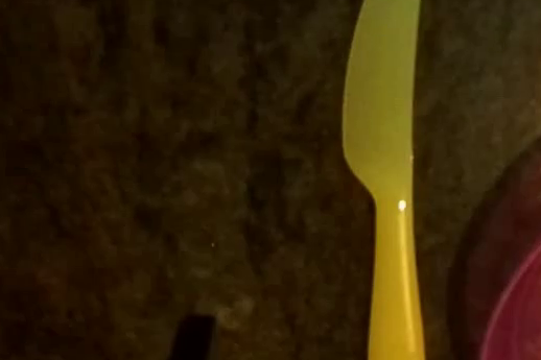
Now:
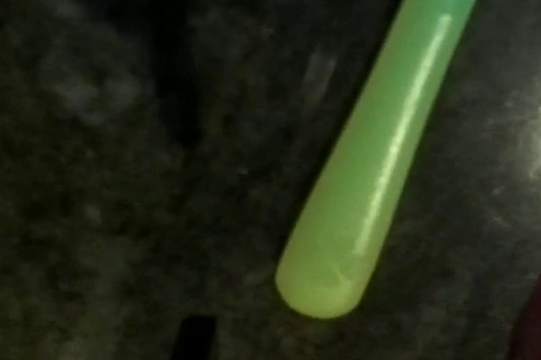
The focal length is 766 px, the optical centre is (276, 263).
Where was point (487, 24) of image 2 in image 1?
[425, 206]
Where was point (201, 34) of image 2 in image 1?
[277, 261]
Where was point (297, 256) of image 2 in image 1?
out of view
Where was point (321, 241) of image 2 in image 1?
[387, 351]
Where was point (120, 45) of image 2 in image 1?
[236, 281]
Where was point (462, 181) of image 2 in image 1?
[453, 288]
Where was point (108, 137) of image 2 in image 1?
[243, 332]
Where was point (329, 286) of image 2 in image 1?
out of view
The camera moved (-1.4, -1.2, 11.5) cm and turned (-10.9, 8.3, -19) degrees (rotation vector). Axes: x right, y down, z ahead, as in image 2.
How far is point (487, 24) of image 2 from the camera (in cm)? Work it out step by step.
In image 1: (425, 206)
Lens distortion: small
Corrected for the turn = (425, 206) rotated by (10.9, -8.3, 19) degrees = (351, 95)
Parallax in x = 351 − 487 = -136 px
Pixels from centre = 351 − 276 = 75 px
Depth = (focal length × move right − pixels from centre × move ahead) ÷ parallax = (766 × (-1.4) − 75 × 11.5) ÷ (-136) = (-1072.4 − 862.5) ÷ (-136) = -1934.9 ÷ (-136) = 14.2 cm
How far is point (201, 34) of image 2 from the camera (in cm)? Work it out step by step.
In image 1: (277, 261)
Lens distortion: small
Corrected for the turn = (277, 261) rotated by (10.9, -8.3, 19) degrees = (191, 97)
Parallax in y = 97 − 34 = 63 px
Pixels from centre = 97 − 263 = -166 px
Depth = (focal length × move down − pixels from centre × move ahead) ÷ parallax = (766 × (-1.2) − (-166) × 11.5) ÷ 63 = (-919.2 − (-1909)) ÷ 63 = 989.8 ÷ 63 = 15.7 cm
